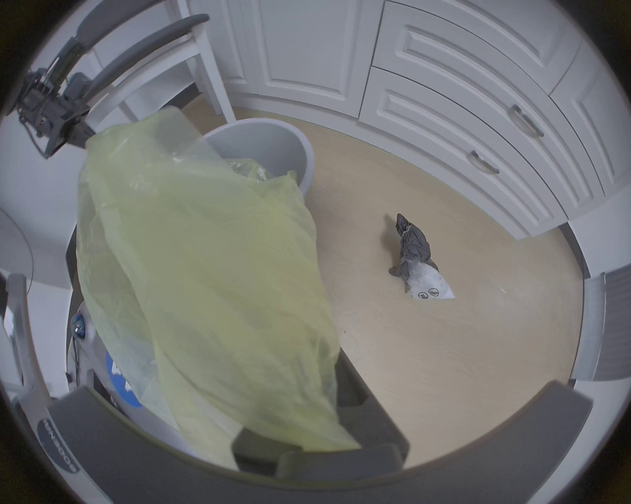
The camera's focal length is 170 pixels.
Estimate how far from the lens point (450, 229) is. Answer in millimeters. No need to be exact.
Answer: 445 mm.
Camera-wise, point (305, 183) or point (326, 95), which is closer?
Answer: Point (305, 183).
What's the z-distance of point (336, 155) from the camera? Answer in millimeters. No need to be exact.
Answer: 505 mm.
